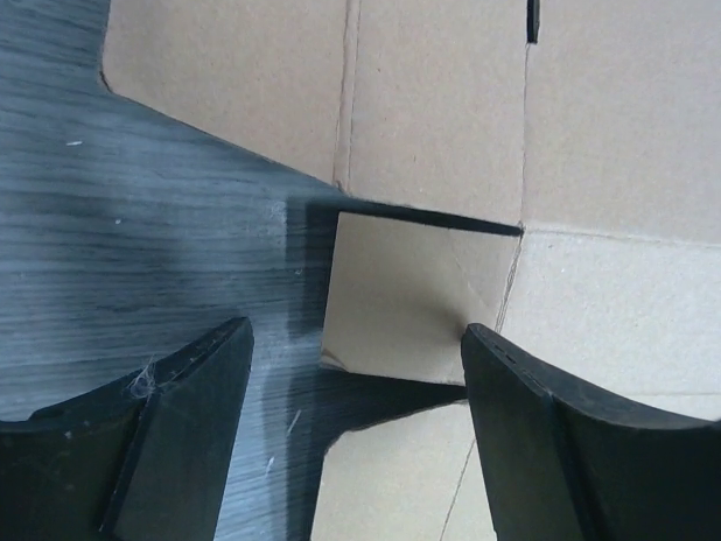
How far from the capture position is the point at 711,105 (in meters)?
0.166

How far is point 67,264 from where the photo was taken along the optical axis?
0.119m

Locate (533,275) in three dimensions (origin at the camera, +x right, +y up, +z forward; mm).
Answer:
(56, -2, 149)

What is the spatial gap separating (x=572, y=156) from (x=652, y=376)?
0.090 m

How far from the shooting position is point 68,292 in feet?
0.395

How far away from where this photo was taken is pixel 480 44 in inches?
5.42

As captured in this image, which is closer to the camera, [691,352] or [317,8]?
[317,8]

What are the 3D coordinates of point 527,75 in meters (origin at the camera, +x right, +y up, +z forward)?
(0.053, 0.062, 0.143)

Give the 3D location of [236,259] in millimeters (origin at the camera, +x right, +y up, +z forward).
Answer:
(-39, 4, 145)

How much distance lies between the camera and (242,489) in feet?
0.537

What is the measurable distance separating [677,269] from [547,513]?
12.1cm

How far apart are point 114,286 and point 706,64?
214 mm

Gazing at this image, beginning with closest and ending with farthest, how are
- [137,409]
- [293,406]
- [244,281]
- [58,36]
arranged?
1. [137,409]
2. [58,36]
3. [244,281]
4. [293,406]

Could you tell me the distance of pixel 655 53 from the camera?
160 mm

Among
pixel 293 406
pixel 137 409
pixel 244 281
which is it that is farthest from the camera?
pixel 293 406

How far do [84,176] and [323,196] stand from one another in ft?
0.234

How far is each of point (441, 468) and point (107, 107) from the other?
0.159 meters

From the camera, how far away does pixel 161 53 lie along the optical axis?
10.6 cm

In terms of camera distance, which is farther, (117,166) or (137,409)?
(117,166)

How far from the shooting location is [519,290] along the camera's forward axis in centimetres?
14.9

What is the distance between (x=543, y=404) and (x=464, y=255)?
0.219 ft

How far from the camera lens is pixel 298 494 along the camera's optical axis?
0.178 m

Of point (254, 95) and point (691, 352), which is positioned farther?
point (691, 352)
